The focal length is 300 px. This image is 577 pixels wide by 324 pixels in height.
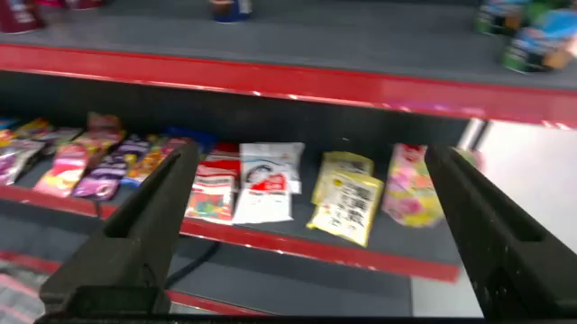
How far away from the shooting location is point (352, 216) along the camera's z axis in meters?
0.70

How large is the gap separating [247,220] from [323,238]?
0.18 metres

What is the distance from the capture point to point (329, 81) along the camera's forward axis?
375mm

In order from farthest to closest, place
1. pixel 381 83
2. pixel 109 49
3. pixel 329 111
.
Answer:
pixel 329 111
pixel 109 49
pixel 381 83

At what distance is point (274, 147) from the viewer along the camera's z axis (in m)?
0.80

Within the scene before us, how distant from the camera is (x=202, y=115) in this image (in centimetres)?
87.7

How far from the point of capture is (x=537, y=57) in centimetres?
34.8

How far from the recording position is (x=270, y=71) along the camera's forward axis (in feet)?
1.26

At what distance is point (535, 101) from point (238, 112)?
66.0 cm

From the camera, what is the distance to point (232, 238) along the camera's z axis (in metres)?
0.71

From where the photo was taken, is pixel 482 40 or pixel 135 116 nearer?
pixel 482 40

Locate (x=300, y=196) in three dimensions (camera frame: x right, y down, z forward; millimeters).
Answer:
(27, 84, 762)

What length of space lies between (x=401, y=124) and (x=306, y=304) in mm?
643

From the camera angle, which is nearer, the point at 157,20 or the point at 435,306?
the point at 157,20

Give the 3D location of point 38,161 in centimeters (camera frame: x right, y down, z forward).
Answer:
(-75.0, -0.9, 88.1)

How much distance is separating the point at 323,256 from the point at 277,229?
122 millimetres

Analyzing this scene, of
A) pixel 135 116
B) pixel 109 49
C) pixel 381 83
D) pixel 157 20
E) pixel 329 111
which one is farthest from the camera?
pixel 135 116

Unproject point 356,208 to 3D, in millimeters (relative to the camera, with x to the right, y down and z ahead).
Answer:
(159, 106, 714)

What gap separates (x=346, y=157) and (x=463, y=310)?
751 mm

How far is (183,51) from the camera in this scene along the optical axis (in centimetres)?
41.0

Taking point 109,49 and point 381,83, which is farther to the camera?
point 109,49

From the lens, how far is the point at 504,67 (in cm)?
36.9

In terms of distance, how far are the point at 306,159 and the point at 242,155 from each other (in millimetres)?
182
